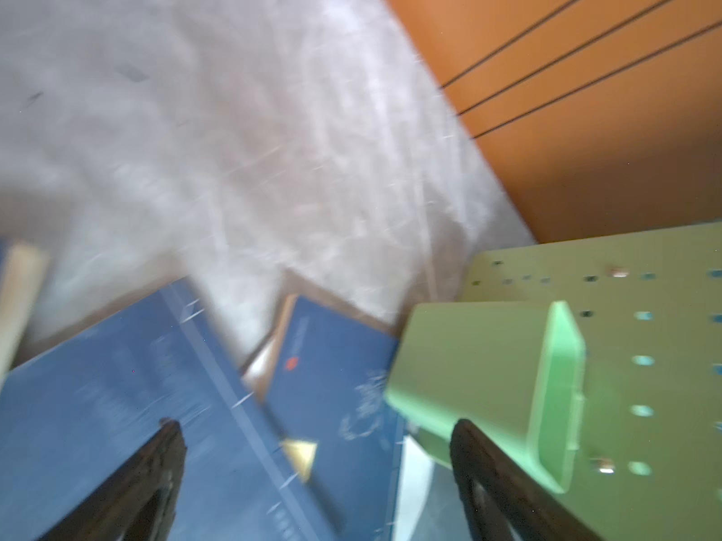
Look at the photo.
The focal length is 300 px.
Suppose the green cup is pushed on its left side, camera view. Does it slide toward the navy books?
no

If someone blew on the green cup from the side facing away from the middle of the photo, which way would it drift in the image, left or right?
left

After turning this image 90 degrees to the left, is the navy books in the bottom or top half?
bottom

